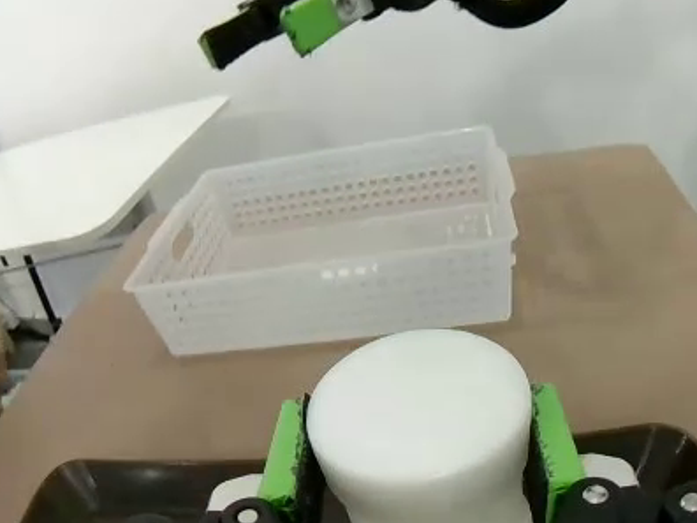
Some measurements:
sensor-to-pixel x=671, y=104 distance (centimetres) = 122.2
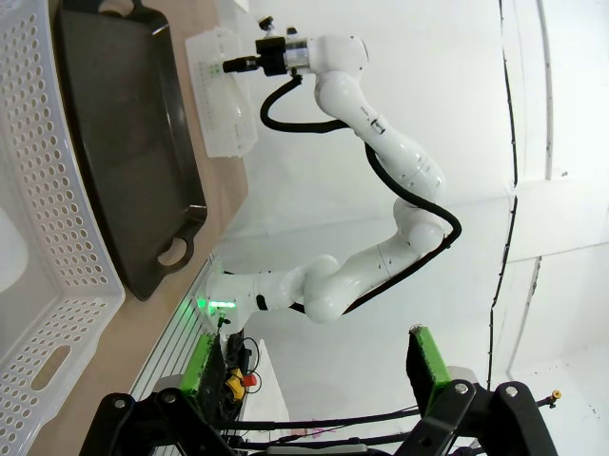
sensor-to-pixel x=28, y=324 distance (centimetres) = 22.6
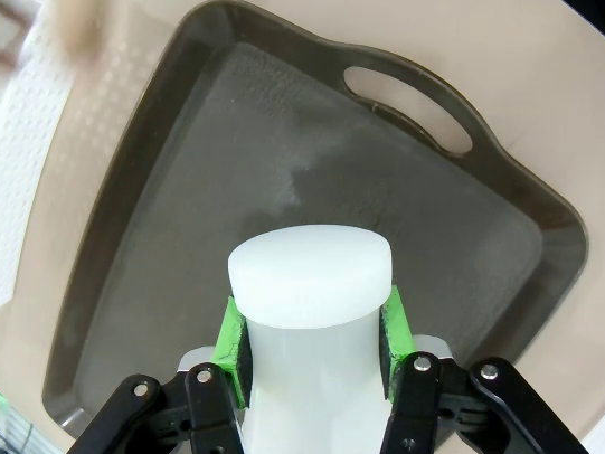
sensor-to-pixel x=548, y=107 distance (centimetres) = 21.3
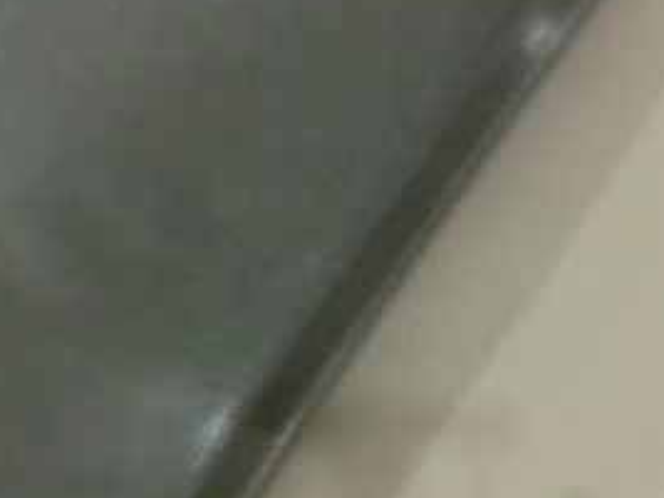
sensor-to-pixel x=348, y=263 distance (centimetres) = 28.5
